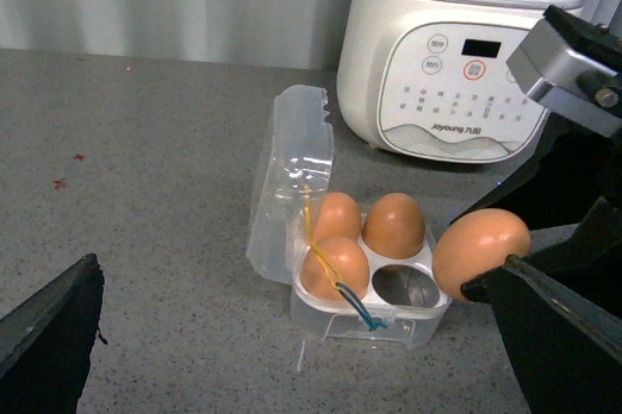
1. Panning which way, right or left, would be sensible if you want the box at pixel (405,305) centred in the shot? Format: JSON
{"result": "right"}
2. Seen through the back of a slide of this image, which side holds the box at pixel (405,305), left or right? Format: JSON
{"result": "left"}
